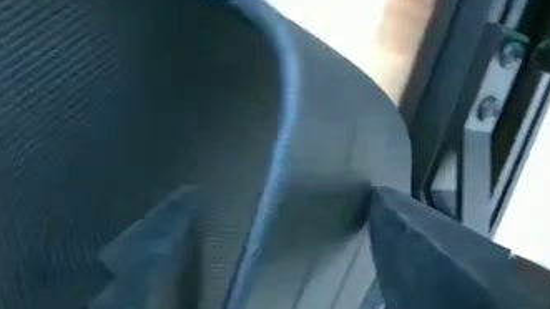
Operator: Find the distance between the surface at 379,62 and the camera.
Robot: about 7.1 inches
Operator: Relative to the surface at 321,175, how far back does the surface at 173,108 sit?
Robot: about 1.4 inches
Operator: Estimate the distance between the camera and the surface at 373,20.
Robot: about 6.8 inches
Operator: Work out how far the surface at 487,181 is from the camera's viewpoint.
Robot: about 7.5 inches
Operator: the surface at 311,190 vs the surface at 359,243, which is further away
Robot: the surface at 359,243
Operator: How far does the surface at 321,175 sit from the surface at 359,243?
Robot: about 1.2 inches
